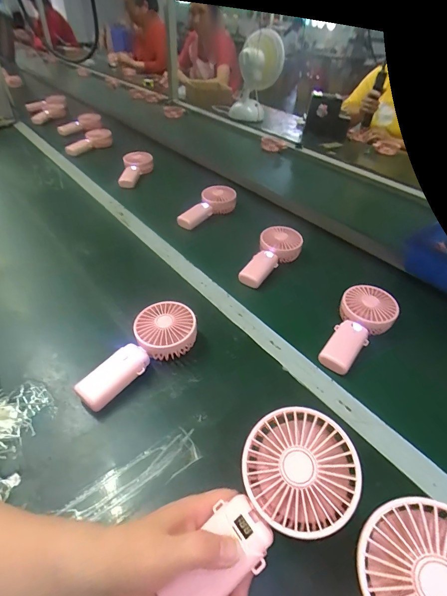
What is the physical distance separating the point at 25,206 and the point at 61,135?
410 mm

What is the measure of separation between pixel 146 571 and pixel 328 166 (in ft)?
4.162

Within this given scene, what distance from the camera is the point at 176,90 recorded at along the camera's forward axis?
157.1cm

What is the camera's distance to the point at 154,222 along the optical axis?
1.278m

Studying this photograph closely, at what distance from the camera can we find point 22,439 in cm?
37.4

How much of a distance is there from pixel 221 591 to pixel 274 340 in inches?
12.58

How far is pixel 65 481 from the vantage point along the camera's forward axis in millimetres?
343

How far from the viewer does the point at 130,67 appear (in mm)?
1857

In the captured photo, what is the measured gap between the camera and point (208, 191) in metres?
0.817

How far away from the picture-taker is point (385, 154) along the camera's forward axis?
1218mm

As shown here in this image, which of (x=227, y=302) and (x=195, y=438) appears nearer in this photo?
(x=195, y=438)

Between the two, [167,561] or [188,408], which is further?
[188,408]

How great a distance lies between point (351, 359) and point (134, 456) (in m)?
0.323

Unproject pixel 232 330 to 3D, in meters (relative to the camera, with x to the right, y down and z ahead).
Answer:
(0.014, 0.051, 0.500)

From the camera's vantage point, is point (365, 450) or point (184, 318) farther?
point (184, 318)

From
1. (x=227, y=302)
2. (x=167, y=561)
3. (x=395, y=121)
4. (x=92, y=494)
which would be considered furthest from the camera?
(x=395, y=121)

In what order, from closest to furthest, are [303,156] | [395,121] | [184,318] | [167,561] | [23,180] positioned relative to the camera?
[167,561]
[184,318]
[23,180]
[303,156]
[395,121]

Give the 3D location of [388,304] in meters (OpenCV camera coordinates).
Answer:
(0.271, 0.010, 0.528)

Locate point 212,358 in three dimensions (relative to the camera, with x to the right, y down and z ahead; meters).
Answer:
(-0.015, 0.087, 0.464)

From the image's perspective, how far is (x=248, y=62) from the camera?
1.290m

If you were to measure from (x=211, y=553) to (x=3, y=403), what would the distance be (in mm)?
326

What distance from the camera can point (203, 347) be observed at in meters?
0.480

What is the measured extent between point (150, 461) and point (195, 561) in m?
0.158
